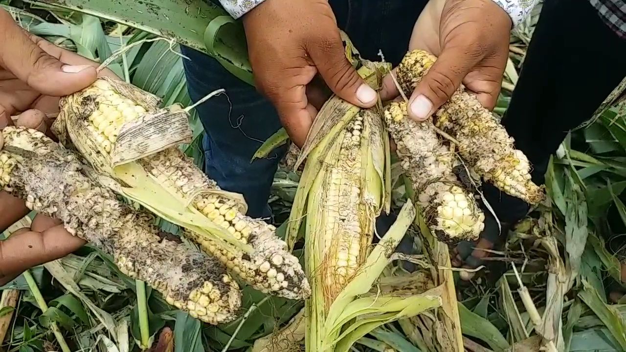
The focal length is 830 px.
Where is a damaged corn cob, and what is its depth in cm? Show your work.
Position in the image: (179, 187)
Endpoints: (68, 96), (306, 296)
Size in pixels = √((306 − 68)² + (296 − 96)²) = 311 px
Actual size ≈ 20.0 cm
Distance from the camera = focal length × actual size ÷ size in pixels = 830 × 20.0 ÷ 311 = 53.4 cm
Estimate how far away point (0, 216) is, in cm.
63.6
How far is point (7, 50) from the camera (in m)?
0.58
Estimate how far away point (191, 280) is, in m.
0.52
